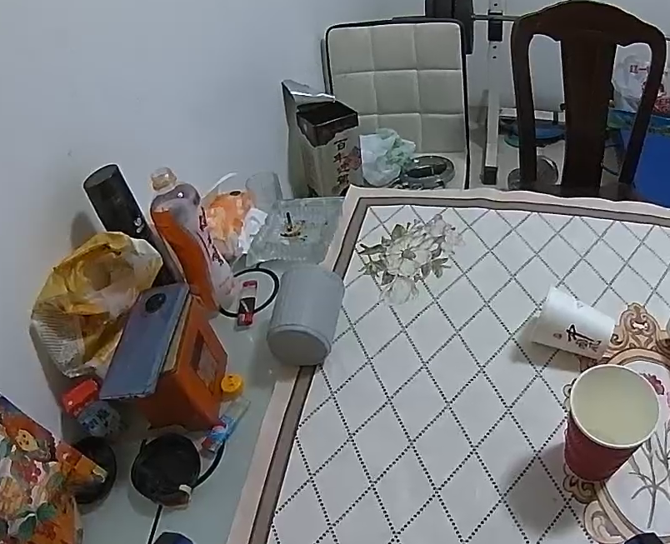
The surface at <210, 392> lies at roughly 23.7 in from the camera.
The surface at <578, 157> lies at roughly 51.3 in from the camera.
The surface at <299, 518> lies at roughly 19.2 in from the camera.
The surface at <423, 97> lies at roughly 57.9 in from the camera.
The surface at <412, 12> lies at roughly 85.8 in from the camera.
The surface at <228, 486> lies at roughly 21.2 in from the camera.
